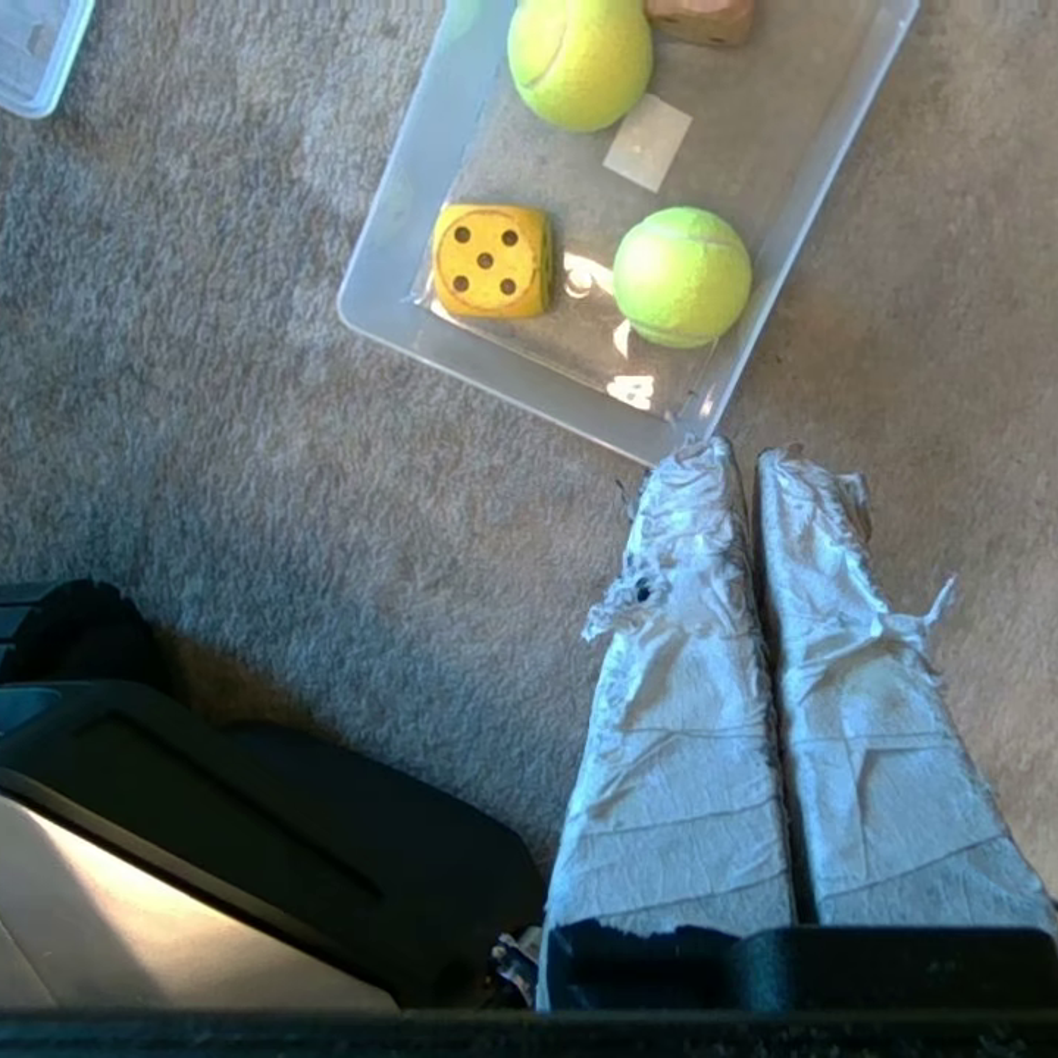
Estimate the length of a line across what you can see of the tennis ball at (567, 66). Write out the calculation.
Actual size ≈ 6.3 cm
Opposite edges: (509, 66), (651, 66)
Size in the image = 651 - 509 = 142 px
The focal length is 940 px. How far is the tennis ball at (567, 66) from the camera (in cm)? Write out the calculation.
Depth = focal length × actual size / size in the image = 940 × 6.3 / 142 = 41.7 cm
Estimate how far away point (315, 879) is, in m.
0.343
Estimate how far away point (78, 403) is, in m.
0.504
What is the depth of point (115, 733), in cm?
33.2
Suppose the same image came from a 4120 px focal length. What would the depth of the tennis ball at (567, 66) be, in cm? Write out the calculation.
Depth = focal length × actual size / size in the image = 4120 × 6.3 / 142 = 182.8 cm
